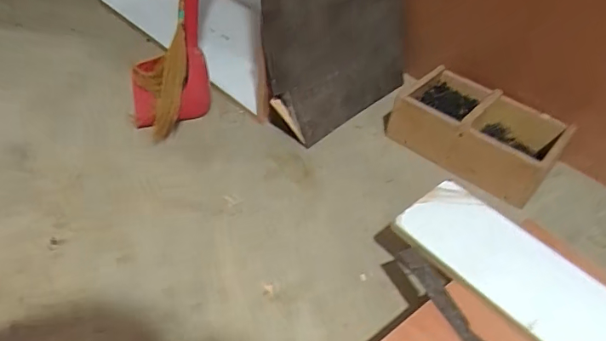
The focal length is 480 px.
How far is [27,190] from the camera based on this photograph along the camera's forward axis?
3.105 feet

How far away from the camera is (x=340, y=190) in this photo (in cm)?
101.8

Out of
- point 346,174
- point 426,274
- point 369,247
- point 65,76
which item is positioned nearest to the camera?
point 426,274

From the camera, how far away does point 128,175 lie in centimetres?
96.7

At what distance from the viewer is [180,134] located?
3.533 ft

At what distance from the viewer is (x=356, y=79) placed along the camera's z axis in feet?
3.787

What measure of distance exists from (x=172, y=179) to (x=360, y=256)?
1.336 feet

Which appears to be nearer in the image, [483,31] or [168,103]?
[168,103]

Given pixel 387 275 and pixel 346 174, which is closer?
pixel 387 275

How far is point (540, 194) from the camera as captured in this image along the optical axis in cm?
104.0

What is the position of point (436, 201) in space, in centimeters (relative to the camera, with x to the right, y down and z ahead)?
(22.6, 5.4, 81.7)

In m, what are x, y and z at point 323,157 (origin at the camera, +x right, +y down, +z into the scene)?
(0.045, -0.029, 1.076)

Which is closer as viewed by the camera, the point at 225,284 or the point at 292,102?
the point at 225,284

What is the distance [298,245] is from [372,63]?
21.01 inches

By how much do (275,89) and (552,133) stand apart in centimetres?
64.3

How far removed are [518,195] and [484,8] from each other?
553 mm

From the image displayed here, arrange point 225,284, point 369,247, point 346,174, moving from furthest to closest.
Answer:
point 346,174 > point 369,247 > point 225,284

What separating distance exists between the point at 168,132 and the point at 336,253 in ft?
1.587

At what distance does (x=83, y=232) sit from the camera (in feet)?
2.819

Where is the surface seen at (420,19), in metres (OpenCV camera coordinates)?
(0.305, -0.392, 1.256)

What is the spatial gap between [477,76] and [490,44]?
0.315ft

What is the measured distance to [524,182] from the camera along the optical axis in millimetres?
1013

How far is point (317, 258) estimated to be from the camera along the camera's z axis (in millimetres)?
868
